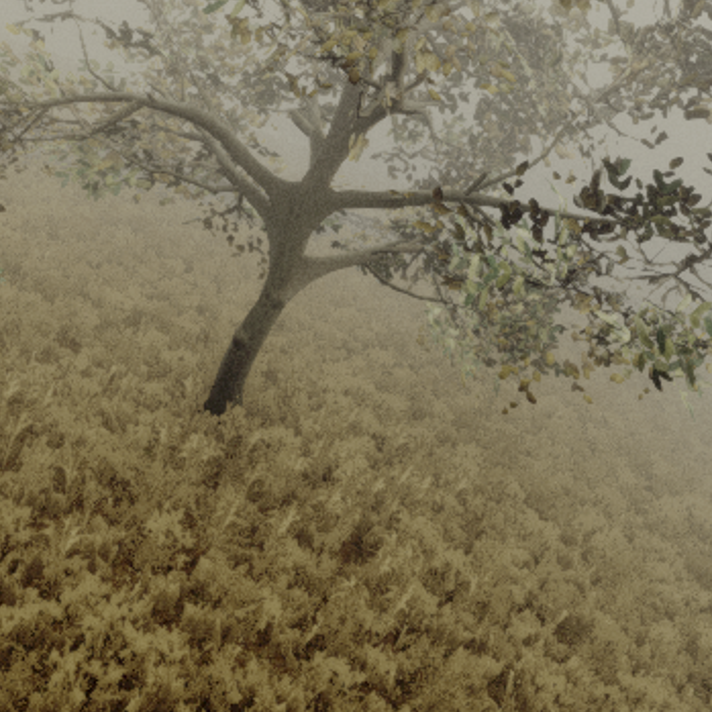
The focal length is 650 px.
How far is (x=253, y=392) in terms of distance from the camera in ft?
35.0

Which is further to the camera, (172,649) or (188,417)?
(188,417)

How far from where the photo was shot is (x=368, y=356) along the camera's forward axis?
15.5 m

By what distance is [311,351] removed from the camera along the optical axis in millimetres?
13120

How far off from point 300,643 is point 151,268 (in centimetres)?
932

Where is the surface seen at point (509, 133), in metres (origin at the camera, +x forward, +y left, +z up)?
(12.34, -3.04, 4.40)

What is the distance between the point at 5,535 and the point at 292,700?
3.05 metres

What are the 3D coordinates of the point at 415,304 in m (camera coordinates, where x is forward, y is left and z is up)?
(19.43, -1.84, 1.58)

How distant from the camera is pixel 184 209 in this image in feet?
64.6

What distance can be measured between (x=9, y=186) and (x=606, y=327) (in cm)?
1444

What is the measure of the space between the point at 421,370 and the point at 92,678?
1009 cm

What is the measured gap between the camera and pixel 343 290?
18.1 m

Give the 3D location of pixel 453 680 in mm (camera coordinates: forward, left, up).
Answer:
(6499, -979, -3110)

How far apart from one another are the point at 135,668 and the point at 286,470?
3.36 meters

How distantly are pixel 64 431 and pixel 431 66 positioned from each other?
6.54 meters

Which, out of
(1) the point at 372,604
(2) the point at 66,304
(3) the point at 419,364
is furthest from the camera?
(3) the point at 419,364

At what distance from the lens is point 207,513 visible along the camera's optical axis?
7.63 metres

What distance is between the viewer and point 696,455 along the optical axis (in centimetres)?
1697

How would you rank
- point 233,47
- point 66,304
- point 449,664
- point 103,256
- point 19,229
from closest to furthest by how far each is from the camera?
1. point 449,664
2. point 66,304
3. point 233,47
4. point 19,229
5. point 103,256

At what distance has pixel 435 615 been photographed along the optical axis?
7.81 m

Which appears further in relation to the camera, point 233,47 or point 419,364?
point 419,364

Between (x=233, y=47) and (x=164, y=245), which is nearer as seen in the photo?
(x=233, y=47)

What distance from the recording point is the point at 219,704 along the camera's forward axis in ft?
19.3
